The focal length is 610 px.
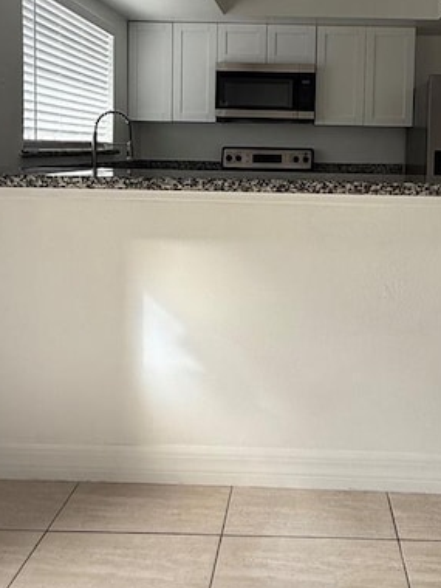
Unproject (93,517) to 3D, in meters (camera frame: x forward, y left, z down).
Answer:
(2.07, 0.36, 0.64)

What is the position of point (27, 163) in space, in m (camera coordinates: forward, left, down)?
(3.10, 0.94, -0.67)

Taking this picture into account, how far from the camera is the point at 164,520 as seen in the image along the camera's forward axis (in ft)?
6.67

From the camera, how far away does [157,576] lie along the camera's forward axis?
180cm

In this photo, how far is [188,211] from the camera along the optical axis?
2.04 m

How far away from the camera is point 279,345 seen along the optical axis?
82.6 inches

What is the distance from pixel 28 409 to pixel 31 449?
0.44 ft

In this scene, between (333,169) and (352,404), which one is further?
(333,169)

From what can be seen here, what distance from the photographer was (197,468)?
2.22 metres

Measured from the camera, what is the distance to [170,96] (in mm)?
4508

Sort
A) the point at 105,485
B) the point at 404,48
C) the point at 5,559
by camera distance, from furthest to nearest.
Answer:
the point at 404,48 > the point at 105,485 > the point at 5,559

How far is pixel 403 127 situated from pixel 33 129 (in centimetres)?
270

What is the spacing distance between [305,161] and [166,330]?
274 cm

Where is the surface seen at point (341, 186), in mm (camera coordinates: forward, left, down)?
(1863, -379, -341)

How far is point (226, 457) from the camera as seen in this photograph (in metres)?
2.20

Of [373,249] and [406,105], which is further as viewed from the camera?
[406,105]

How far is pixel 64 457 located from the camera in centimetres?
228

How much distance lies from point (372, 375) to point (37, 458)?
1.16m

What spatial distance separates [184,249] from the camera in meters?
2.07

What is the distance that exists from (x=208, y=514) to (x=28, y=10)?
239 cm

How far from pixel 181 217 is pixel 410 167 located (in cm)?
274

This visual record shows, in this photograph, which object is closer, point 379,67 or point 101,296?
point 101,296

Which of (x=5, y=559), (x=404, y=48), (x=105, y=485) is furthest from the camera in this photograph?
(x=404, y=48)
